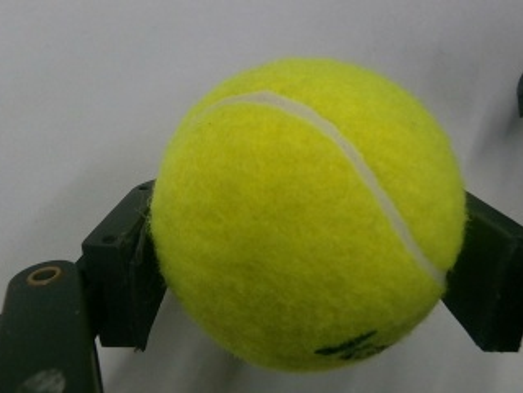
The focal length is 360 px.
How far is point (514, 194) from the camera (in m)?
0.162
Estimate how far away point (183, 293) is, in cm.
5.6
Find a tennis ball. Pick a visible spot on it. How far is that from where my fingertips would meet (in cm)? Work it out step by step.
Where the fingertips would meet: pixel (288, 203), depth ≈ 11.2 cm
Tennis ball: pixel (308, 215), depth ≈ 4.5 cm
Ahead = object depth - fingertip depth = 4.5 - 11.2 = -6.7 cm
Right of the fingertips ≈ -0.3 cm
Down from the fingertips ≈ 0.0 cm
Straight-line distance = sqrt(ahead^2 + right^2 + down^2) = sqrt((-6.7)^2 + (-0.3)^2 + 0.0^2) = 6.7 cm
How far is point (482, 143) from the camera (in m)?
0.171
